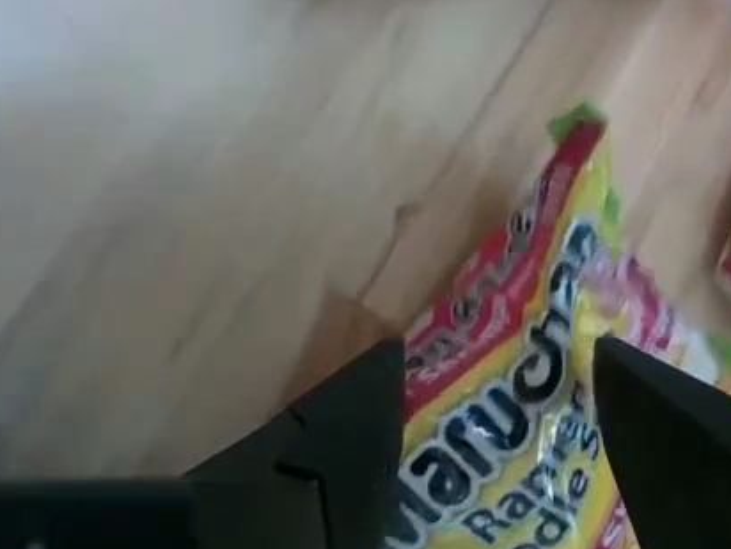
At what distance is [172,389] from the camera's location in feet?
0.385

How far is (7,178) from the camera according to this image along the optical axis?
10.0 cm

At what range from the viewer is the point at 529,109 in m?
0.145

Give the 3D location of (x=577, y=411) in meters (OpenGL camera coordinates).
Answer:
(0.040, -0.026, -0.104)

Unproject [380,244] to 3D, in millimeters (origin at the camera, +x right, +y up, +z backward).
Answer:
(4, 7, -133)

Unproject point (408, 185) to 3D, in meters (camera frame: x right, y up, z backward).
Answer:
(0.010, 0.021, -0.133)

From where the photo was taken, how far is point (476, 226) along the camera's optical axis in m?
0.144

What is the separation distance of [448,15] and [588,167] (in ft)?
0.166

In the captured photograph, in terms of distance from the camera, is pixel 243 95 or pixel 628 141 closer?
pixel 243 95

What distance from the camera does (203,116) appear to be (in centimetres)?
11.1

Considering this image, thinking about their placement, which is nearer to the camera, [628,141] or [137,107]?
[137,107]

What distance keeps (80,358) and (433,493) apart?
67 mm

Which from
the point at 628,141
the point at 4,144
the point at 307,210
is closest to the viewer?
the point at 4,144

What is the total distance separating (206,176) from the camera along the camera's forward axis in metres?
0.113

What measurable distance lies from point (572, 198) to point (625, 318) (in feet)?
0.095

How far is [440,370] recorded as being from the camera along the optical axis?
0.343 feet

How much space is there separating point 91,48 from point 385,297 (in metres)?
0.074

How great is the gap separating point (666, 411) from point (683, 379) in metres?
0.010

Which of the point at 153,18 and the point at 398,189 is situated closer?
the point at 153,18

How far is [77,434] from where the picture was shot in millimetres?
111

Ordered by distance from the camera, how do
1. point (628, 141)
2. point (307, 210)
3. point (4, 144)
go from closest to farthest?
point (4, 144)
point (307, 210)
point (628, 141)

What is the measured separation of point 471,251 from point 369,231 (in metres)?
0.029

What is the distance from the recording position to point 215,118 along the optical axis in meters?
0.112
